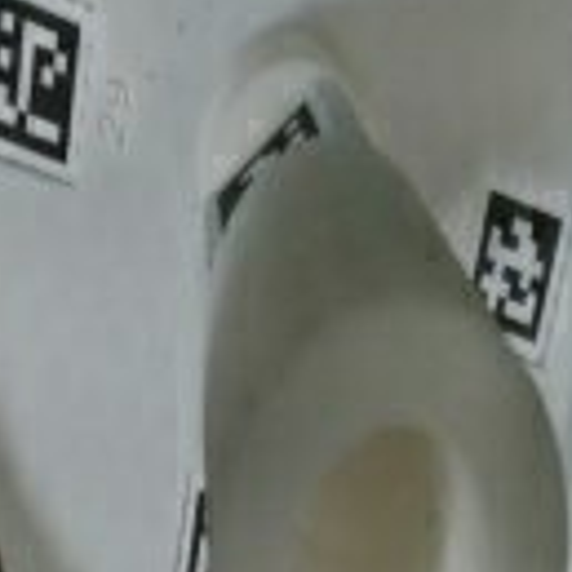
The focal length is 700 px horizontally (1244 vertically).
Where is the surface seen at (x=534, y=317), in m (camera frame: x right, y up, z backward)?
(0.066, -0.005, -0.190)

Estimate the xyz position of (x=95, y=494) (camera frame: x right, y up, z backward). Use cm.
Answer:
(-5.0, -3.1, -18.4)

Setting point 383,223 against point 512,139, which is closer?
point 383,223

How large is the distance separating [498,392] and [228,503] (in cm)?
3.1

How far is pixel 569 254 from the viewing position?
0.187 meters

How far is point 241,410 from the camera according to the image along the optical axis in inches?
3.15

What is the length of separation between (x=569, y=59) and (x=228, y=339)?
0.120 metres

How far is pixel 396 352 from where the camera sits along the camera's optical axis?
0.257 feet

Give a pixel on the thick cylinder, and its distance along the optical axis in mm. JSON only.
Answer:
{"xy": [374, 476], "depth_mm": 92}

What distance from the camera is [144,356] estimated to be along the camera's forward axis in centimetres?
17.8

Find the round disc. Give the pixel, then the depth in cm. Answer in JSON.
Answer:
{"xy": [19, 321], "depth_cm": 17.3}

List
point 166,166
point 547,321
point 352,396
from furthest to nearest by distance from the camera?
point 547,321 → point 166,166 → point 352,396

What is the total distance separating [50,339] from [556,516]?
0.423ft

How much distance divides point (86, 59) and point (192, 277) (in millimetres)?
39

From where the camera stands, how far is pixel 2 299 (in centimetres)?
17.1

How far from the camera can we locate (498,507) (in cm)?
8.3

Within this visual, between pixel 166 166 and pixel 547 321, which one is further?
pixel 547 321

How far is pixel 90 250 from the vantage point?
6.75 inches

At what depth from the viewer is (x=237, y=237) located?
0.360 feet
